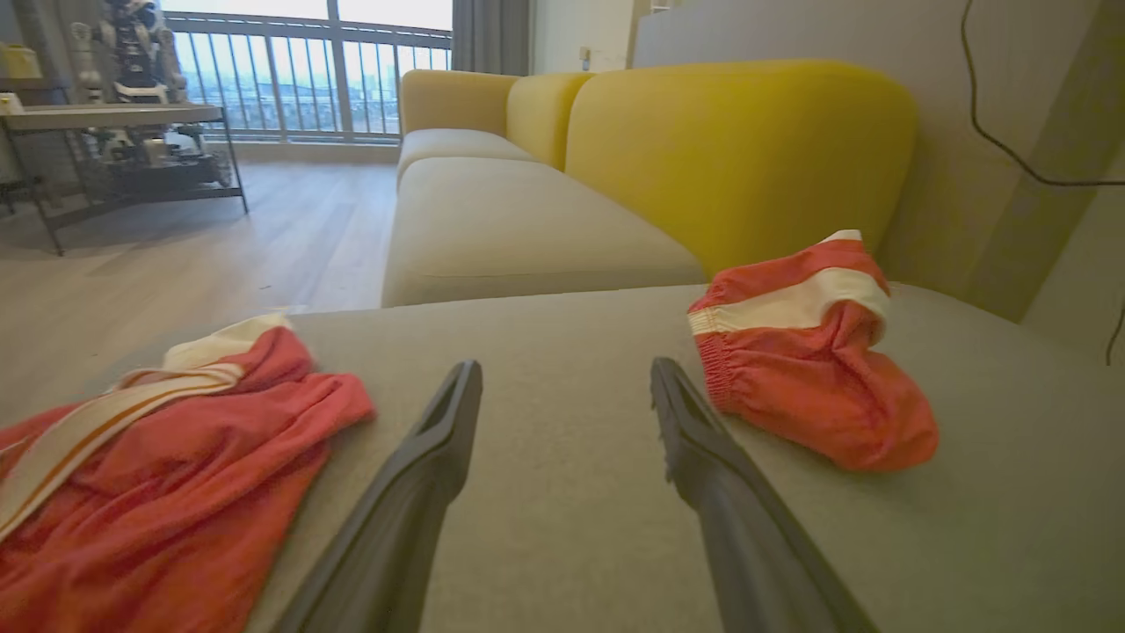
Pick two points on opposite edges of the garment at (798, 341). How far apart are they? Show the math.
Physical size ≈ 14.9 cm
Endpoints: (772, 261), (841, 466)
Size in the image = √((841 - 772)² + (466 - 261)²) = 216 px
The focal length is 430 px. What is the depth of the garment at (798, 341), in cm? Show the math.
Depth = focal length · physical size / size in the image = 430 · 14.9 / 216 = 29.7 cm
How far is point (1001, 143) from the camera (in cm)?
62.9
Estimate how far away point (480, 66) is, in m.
3.293
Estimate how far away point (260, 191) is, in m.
2.405
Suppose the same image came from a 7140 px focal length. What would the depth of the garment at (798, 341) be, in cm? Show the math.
Depth = focal length · physical size / size in the image = 7140 · 14.9 / 216 = 492.5 cm
